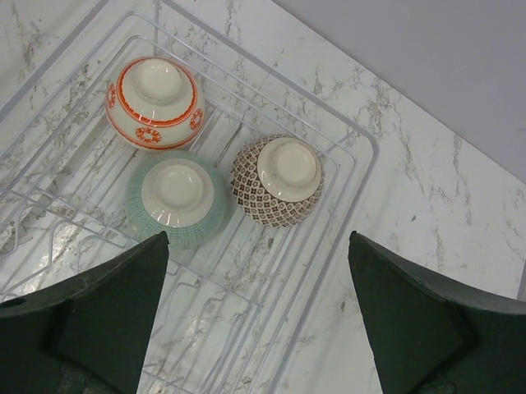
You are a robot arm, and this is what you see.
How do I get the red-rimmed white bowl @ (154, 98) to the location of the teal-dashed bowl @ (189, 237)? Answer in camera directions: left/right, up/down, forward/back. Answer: 3.4 centimetres to the right, 14.1 centimetres down and 0.8 centimetres forward
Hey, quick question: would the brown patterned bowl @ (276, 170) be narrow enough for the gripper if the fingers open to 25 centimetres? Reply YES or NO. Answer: YES
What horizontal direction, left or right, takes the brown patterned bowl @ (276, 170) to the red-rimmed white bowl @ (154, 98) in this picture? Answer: left
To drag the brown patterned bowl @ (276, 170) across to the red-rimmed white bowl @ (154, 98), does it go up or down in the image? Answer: up
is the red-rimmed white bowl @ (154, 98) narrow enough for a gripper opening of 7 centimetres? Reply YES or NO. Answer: NO
